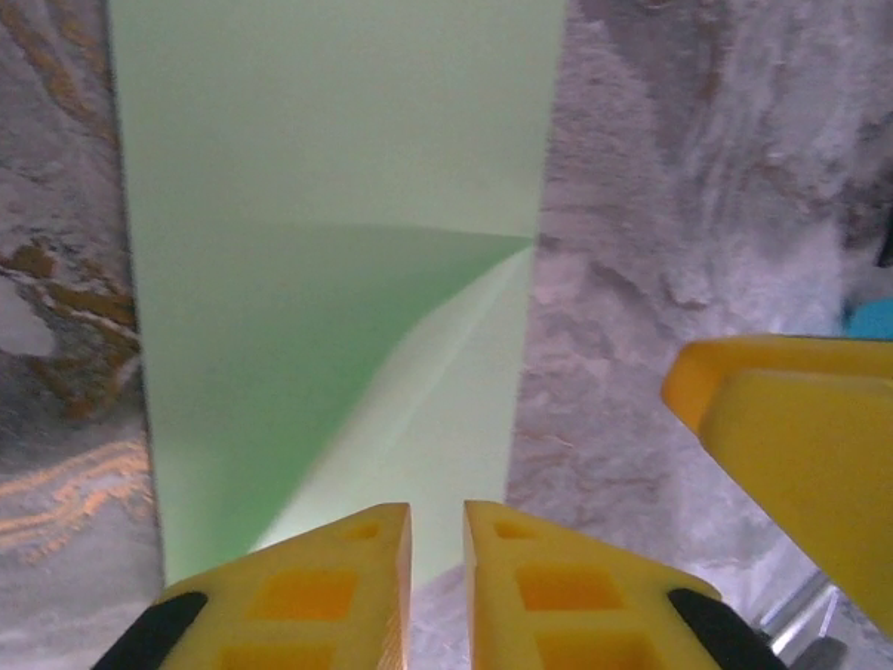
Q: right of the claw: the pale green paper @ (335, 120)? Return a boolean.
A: false
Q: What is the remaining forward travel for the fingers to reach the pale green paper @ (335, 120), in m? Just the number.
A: 0.045
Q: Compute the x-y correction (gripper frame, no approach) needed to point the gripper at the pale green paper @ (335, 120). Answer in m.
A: left 0.019, then up 0.058
